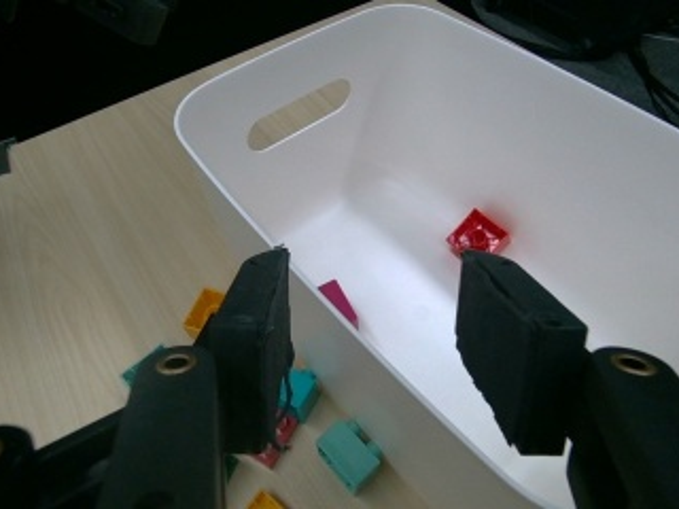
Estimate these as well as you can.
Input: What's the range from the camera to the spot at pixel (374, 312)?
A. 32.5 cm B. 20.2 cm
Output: A. 32.5 cm
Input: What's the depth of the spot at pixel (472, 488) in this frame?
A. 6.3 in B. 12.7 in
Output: A. 6.3 in
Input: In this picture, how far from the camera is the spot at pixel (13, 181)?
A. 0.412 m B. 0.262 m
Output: A. 0.412 m
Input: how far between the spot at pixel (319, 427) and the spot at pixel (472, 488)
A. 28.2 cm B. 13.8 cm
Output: B. 13.8 cm
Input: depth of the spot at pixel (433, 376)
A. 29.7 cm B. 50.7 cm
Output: A. 29.7 cm
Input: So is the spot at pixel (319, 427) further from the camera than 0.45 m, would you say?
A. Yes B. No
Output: B. No
